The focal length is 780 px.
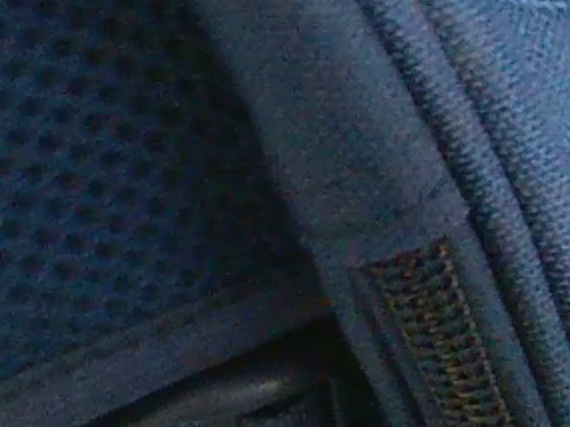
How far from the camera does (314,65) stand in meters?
0.075

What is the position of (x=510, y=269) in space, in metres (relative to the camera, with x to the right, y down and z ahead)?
(0.022, 0.006, 0.081)

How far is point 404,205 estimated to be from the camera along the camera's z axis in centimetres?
7.8

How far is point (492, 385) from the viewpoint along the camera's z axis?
0.083m

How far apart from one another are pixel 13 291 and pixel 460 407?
0.163 ft

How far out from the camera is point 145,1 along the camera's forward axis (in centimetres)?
8.4

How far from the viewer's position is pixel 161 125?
0.086 m

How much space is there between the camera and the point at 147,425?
90mm

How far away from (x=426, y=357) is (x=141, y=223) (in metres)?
0.034

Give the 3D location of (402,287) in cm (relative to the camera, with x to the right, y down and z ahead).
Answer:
(1.1, 0.7, 8.1)

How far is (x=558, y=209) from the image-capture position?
0.083 m

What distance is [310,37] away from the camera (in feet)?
0.243

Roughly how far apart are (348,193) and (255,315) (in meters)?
0.021

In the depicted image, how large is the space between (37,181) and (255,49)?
0.028 m

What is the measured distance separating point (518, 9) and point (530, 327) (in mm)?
36

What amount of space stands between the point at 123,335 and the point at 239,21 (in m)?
0.038

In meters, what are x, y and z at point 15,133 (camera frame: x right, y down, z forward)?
(-0.029, -0.009, 0.081)

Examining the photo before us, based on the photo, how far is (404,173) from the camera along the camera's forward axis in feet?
0.254
